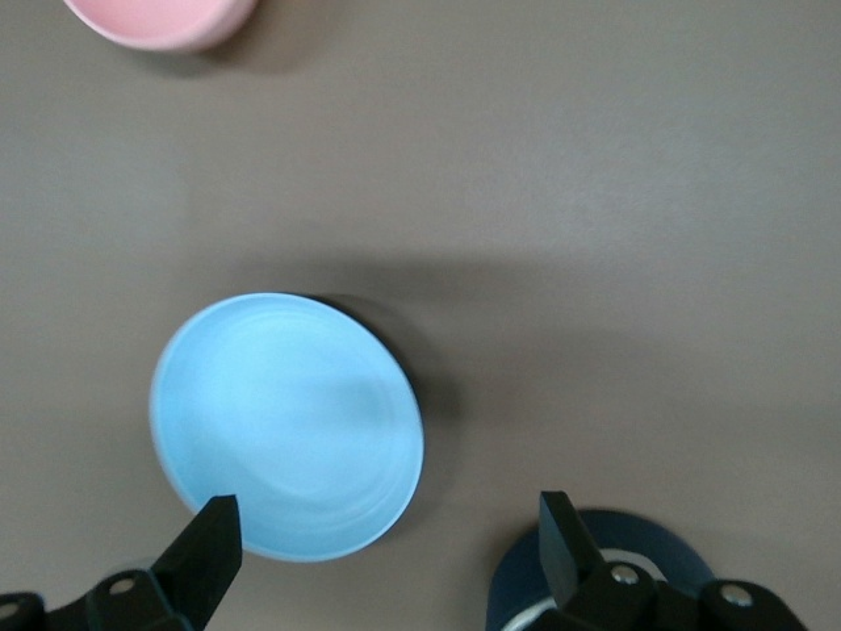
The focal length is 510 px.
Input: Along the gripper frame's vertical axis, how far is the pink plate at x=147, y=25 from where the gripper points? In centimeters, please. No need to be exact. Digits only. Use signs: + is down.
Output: -23
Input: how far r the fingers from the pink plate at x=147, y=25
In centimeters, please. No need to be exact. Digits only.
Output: 35
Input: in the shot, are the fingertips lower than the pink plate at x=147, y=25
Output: yes
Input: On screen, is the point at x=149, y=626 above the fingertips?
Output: no
